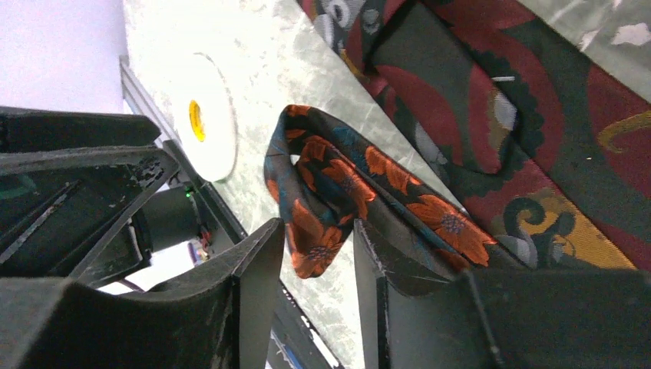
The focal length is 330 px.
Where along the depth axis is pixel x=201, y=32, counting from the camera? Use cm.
Roughly 29.1 cm.

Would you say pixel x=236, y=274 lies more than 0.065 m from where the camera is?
yep

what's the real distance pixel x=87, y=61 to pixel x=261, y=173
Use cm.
It's about 39.8 cm.

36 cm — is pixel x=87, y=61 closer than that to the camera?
nope

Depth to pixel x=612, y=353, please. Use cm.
Its depth is about 2.9 cm.

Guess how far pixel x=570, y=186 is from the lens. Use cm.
Estimated at 11.1 cm.

